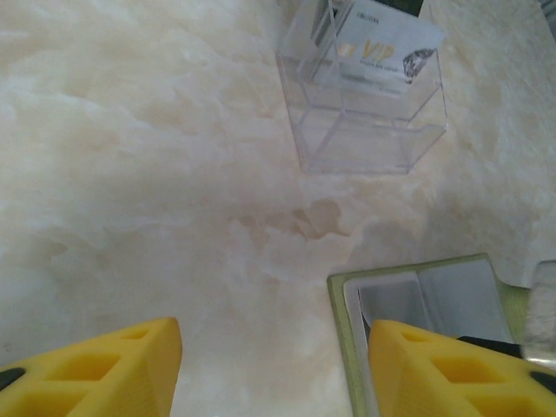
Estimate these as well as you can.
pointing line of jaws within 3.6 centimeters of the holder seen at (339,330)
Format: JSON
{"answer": false}
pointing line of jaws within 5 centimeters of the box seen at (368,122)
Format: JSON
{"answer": false}
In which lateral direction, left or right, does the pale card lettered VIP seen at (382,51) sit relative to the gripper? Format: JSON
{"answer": "right"}
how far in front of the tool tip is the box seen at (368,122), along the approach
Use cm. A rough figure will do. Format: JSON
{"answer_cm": 21}
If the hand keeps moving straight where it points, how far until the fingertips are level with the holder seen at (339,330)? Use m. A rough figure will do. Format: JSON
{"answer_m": 0.08}
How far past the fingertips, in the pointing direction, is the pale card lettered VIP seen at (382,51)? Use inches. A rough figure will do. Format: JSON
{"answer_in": 7}
